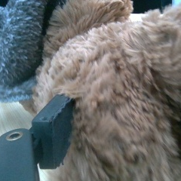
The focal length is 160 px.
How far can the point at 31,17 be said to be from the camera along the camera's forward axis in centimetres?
15.1

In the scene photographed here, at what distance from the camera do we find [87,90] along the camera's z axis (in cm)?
9.2

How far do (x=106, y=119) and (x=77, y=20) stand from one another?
0.091 meters

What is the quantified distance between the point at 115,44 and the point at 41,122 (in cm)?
5.7

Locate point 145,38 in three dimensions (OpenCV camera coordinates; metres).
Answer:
(0.030, -0.028, 0.086)

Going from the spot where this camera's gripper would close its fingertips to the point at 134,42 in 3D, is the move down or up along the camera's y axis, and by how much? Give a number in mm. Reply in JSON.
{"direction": "up", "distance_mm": 33}

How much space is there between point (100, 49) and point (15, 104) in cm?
27.9

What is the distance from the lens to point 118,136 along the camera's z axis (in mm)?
80

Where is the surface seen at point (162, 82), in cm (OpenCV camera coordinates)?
(3.8, -0.4, 8.1)

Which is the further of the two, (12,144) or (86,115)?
(86,115)

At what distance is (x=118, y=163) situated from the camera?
0.080 meters

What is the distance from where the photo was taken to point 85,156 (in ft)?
0.269

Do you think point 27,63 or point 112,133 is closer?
point 112,133

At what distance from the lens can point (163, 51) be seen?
8.0 cm

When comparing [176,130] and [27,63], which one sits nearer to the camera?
[176,130]

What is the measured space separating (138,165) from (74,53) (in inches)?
2.91

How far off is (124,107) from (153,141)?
22mm

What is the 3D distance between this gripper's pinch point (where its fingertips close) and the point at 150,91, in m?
0.028

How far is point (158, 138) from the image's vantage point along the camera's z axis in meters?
0.077

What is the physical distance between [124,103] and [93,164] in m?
0.033

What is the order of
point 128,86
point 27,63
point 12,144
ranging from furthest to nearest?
point 27,63 → point 128,86 → point 12,144

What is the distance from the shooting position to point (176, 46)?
7.7 cm

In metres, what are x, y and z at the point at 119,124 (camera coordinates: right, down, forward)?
(0.015, 0.017, 0.081)

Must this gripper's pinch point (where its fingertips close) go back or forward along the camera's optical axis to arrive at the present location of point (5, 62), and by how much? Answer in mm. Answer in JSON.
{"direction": "forward", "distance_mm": 47}

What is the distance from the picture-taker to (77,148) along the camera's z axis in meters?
0.083

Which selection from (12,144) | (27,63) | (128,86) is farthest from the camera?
(27,63)

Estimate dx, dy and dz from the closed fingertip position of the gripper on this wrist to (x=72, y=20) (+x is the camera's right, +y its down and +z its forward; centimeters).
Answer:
(-4.0, -6.4, 2.8)
